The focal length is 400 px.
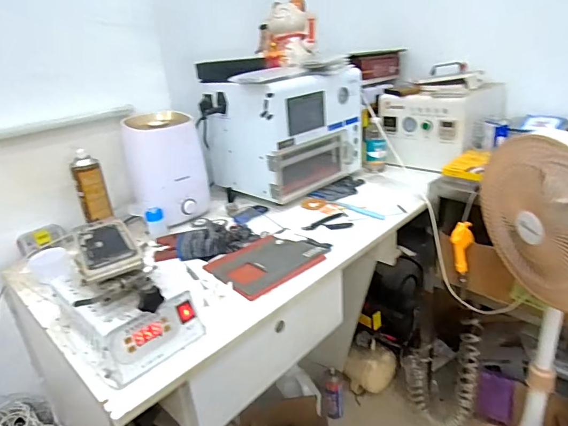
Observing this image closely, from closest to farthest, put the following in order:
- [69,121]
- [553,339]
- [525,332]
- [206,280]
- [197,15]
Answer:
1. [206,280]
2. [553,339]
3. [69,121]
4. [197,15]
5. [525,332]

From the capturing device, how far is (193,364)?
0.589 meters

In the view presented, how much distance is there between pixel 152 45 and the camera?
3.406ft

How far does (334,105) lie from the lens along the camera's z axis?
1081 mm

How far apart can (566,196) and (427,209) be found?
404 millimetres

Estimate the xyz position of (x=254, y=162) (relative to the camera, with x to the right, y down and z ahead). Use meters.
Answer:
(-0.078, -0.134, 1.056)

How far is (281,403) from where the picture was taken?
1.149 m

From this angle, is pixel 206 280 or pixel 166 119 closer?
pixel 206 280

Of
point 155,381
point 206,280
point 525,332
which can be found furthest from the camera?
point 525,332

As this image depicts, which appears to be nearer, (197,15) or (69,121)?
(69,121)

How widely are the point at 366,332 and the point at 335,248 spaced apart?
0.571 metres

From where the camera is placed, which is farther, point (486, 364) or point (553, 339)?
point (486, 364)

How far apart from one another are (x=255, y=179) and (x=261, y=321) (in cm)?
49.9

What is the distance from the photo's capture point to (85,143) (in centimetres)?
99.1

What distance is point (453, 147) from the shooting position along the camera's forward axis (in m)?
1.135

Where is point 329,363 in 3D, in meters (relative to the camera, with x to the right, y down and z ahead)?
(0.147, 0.488, 1.287)

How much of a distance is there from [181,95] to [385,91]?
65.2cm

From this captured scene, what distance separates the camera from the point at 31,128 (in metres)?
0.893

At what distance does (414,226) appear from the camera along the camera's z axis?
1.100m

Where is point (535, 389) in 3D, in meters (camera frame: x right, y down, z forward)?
(0.591, 0.416, 0.930)

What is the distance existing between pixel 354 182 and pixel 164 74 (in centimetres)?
61.7

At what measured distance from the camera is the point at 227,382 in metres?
0.650

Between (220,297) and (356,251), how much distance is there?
299 mm
